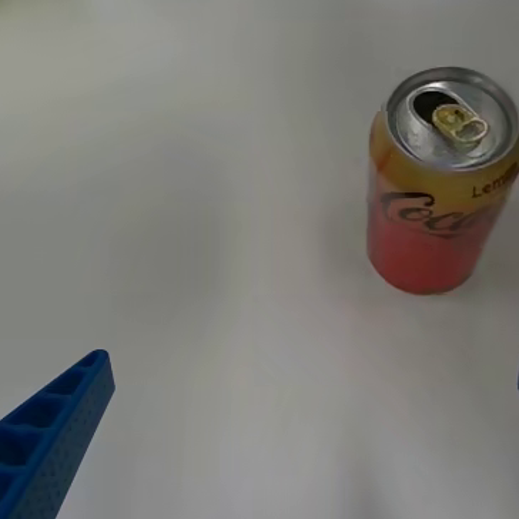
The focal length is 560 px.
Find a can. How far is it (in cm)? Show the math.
Position in the image: (444, 183)
Edges: (370, 179), (514, 183)
Apparent size = √((514 - 370)² + (183 - 179)²) = 144 px
True size ≈ 6.1 cm
Distance = focal length × true size / apparent size = 560 × 6.1 / 144 = 23.7 cm
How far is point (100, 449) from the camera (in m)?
0.285
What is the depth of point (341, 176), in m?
0.361
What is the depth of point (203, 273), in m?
0.332
